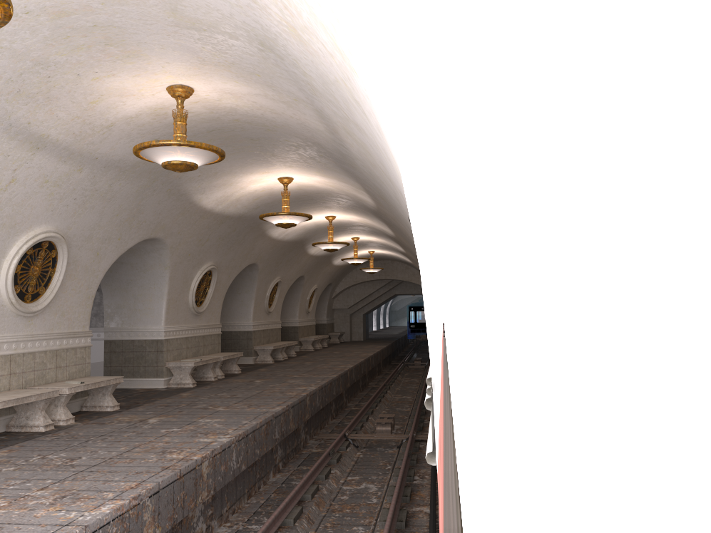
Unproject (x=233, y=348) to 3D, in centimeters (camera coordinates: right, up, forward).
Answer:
(-362, -244, 1876)

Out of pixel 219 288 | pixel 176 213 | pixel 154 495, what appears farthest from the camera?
pixel 219 288

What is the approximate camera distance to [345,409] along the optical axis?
16244 millimetres

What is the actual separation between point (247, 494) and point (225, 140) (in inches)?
196

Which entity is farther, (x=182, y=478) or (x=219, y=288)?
(x=219, y=288)

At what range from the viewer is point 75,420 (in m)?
8.90

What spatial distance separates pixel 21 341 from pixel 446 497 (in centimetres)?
685

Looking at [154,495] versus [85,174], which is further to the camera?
[85,174]

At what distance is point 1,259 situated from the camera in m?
7.91

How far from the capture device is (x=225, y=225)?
13657 millimetres

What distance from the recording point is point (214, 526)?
7148 mm

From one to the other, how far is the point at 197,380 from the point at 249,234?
367cm

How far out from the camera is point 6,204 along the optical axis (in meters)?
7.55

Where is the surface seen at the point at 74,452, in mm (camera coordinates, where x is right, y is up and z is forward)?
(-2988, -1984, 6733)

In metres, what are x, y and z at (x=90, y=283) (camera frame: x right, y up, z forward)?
(-4.18, -0.26, 10.00)

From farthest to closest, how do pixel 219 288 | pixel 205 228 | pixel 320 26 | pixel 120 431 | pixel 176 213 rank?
1. pixel 219 288
2. pixel 205 228
3. pixel 176 213
4. pixel 120 431
5. pixel 320 26

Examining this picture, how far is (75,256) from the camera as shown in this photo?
9391mm

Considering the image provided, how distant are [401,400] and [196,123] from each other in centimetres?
1230

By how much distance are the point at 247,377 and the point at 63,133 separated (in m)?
8.38

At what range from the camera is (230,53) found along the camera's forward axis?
5.84 m

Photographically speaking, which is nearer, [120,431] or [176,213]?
[120,431]

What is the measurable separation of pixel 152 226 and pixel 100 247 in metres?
1.26

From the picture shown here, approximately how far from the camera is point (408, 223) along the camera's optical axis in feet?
28.0
